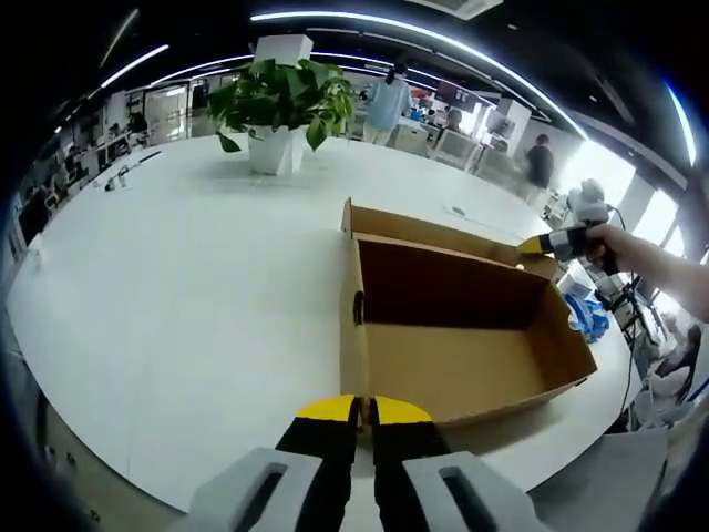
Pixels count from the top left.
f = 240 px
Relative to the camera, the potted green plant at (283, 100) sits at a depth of 0.312 meters.
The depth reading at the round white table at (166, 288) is 0.220 meters.
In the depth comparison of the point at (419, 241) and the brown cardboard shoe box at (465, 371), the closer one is the brown cardboard shoe box at (465, 371).
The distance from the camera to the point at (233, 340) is 0.206 meters.
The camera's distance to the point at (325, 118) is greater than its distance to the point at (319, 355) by 0.179 meters.
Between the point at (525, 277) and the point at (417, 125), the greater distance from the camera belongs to the point at (417, 125).
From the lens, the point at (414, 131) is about 2.349 meters away.
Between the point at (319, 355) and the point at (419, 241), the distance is 0.252 meters.
